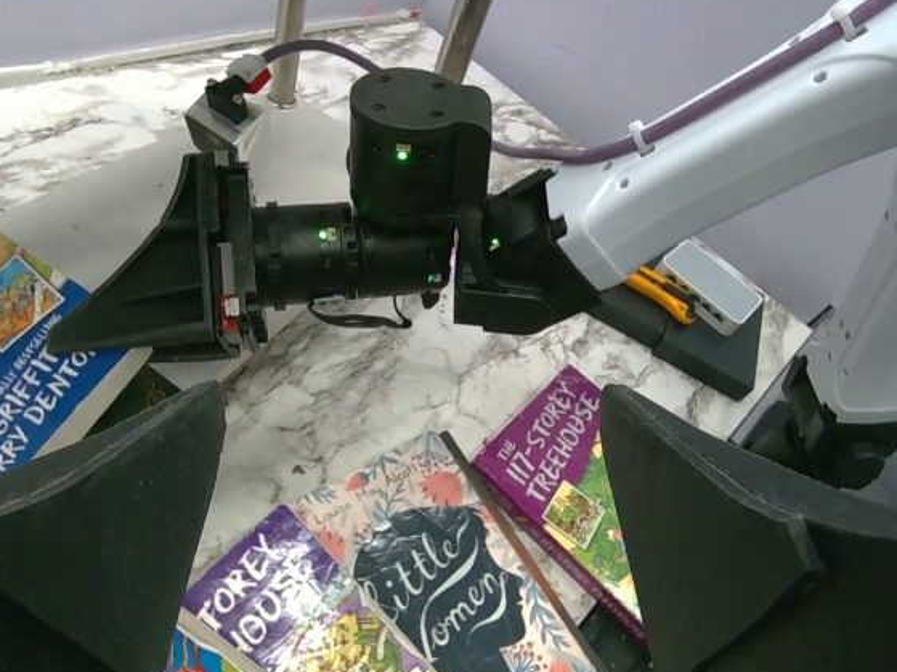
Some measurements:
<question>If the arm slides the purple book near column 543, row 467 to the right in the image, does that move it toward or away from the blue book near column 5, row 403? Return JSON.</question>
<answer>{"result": "away from"}</answer>
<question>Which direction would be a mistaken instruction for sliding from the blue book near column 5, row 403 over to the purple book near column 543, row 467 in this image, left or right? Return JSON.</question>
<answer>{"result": "left"}</answer>
